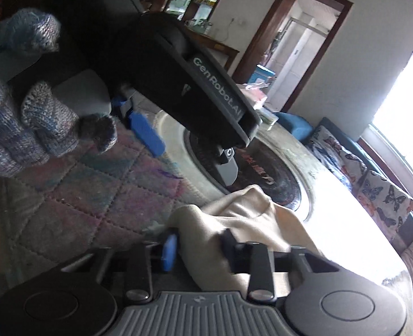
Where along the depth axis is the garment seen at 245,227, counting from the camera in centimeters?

16.6

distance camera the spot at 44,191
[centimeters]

14.1

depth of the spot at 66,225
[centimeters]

13.2

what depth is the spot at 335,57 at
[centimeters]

165.5

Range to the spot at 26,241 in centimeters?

10.3

